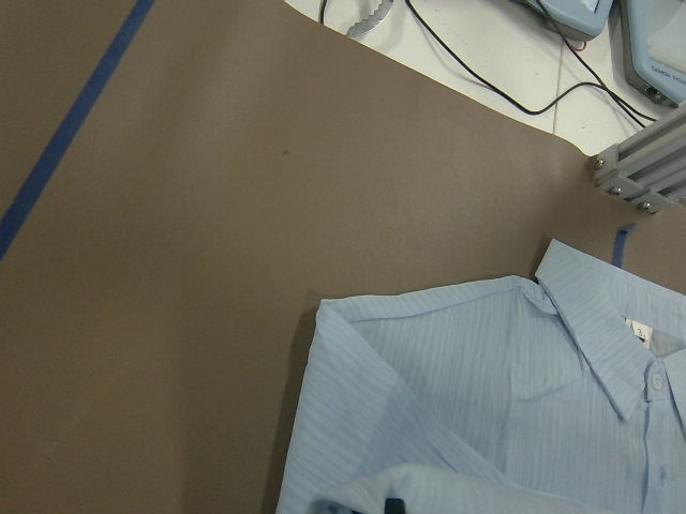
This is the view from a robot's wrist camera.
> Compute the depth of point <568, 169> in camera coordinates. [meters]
~0.415 meters
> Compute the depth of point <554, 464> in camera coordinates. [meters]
~0.324 meters
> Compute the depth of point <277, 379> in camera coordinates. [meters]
~0.281 meters
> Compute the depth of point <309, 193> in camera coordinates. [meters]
~0.327 meters
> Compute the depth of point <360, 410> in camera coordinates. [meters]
~0.291 meters
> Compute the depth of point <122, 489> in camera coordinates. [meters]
~0.238 meters
